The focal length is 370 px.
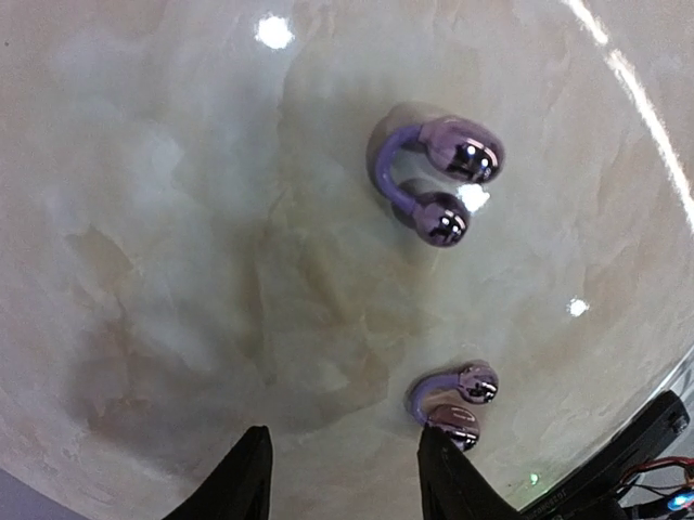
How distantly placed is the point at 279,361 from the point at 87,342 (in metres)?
0.061

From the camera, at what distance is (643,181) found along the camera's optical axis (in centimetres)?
9.0

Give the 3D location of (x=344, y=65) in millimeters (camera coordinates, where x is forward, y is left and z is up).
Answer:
(72, 0, 41)

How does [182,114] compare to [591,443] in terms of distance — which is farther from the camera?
[591,443]

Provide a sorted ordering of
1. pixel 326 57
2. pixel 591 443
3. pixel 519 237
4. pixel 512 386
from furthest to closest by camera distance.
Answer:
1. pixel 591 443
2. pixel 512 386
3. pixel 519 237
4. pixel 326 57

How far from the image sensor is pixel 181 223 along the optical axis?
0.270 ft

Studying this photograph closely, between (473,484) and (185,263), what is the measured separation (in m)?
0.083

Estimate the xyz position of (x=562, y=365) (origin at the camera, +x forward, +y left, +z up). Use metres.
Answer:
(0.116, -0.080, -0.041)

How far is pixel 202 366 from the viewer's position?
0.099 metres

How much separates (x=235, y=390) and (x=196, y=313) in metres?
0.029

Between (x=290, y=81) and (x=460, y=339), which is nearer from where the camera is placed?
(x=290, y=81)

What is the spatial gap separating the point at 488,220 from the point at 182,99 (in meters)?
0.079

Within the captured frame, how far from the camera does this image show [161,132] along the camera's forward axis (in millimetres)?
73

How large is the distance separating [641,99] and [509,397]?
0.110m

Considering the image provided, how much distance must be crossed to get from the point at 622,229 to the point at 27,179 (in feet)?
0.578

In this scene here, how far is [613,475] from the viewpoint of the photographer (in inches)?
6.06

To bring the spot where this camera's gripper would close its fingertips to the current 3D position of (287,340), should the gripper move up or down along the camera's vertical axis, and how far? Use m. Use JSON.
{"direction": "up", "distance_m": 0.029}

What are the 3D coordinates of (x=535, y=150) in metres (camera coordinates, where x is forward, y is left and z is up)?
(0.083, -0.049, 0.027)

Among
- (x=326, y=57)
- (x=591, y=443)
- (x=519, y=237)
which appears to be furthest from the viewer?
(x=591, y=443)

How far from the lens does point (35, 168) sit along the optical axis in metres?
0.071

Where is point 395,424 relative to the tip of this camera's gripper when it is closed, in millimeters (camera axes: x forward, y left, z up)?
(24, -17, -5)

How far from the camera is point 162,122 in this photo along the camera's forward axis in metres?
0.073

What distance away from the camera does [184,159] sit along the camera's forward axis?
0.077 meters

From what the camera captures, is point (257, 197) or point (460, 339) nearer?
point (257, 197)

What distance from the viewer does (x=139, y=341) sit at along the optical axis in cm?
9.4

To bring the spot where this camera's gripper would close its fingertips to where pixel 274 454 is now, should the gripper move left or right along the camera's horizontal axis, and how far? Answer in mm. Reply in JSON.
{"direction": "left", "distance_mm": 25}

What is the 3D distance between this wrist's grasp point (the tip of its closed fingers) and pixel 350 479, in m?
0.052
